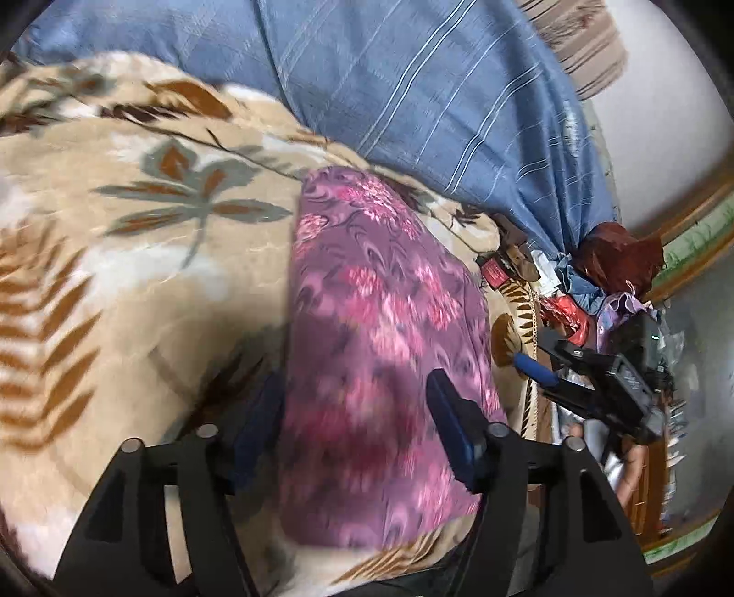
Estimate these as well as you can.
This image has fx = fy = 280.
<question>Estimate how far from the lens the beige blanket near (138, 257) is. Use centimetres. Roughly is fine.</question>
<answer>14</answer>
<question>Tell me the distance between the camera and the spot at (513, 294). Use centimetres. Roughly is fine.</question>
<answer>49</answer>
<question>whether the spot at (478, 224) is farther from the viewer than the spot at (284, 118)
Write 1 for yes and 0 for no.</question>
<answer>1</answer>
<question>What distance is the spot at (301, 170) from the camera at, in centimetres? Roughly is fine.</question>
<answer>28</answer>
